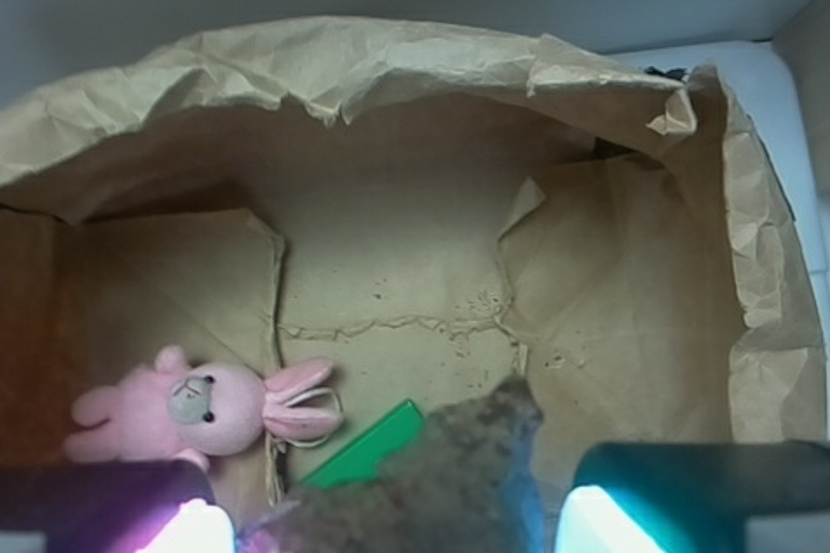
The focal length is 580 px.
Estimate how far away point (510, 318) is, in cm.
25.5
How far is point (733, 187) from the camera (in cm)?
12.6
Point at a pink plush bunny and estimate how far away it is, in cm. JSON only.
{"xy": [171, 410], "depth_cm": 22.5}
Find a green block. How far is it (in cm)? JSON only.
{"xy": [356, 463], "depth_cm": 24.5}
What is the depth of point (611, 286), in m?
0.25
